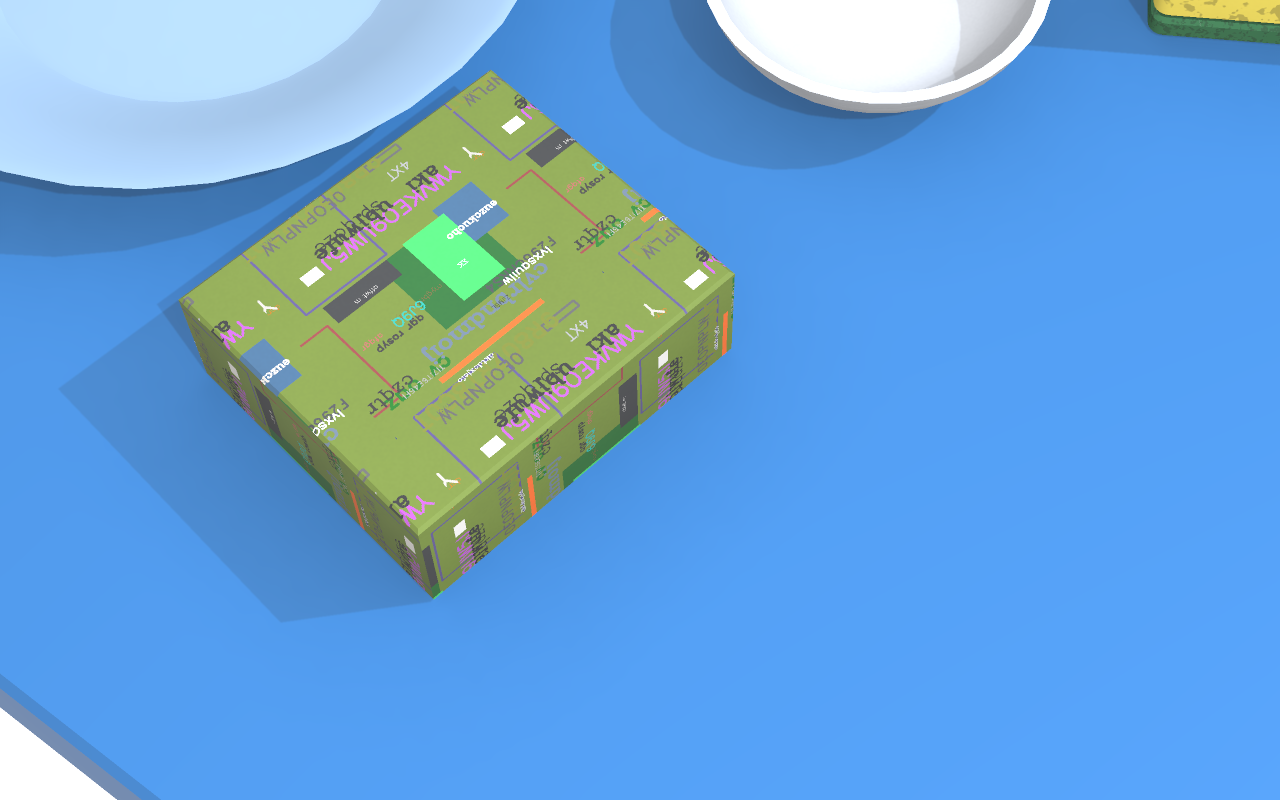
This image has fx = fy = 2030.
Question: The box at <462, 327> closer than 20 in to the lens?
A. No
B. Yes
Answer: B. Yes

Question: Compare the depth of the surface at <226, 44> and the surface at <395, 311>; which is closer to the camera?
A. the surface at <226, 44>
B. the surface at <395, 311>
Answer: B. the surface at <395, 311>

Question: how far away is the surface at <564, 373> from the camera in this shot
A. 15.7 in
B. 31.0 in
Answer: A. 15.7 in

